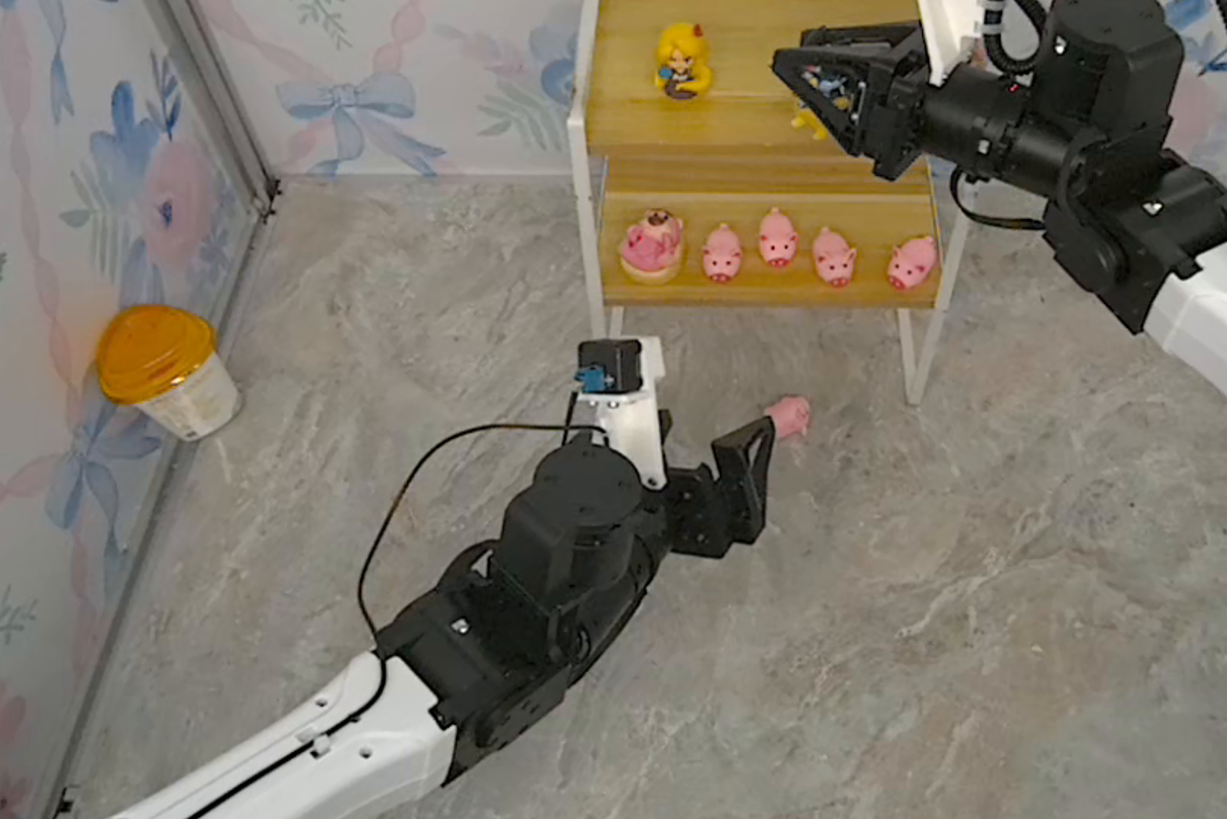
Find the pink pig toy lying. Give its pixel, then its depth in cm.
(834, 260), 92.8 cm
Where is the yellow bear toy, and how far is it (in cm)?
(682, 46), 78.7 cm
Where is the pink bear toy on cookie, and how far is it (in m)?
(650, 249), 0.924 m
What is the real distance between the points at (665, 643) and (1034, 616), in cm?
30.3
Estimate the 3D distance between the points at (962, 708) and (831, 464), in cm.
23.7
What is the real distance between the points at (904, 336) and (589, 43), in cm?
44.2
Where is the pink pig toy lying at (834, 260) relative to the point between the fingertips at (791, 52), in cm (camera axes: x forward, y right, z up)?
22.0, 4.6, -12.2
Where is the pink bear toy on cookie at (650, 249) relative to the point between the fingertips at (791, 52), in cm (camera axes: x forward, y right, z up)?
21.6, -10.5, -11.3
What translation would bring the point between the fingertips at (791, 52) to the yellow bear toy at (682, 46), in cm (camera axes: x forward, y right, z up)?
7.9, -7.2, 2.2
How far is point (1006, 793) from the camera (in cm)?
84.3
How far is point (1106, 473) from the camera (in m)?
1.015
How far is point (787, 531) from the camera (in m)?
0.981
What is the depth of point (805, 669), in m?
0.900
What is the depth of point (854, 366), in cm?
108.5
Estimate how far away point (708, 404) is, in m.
1.064
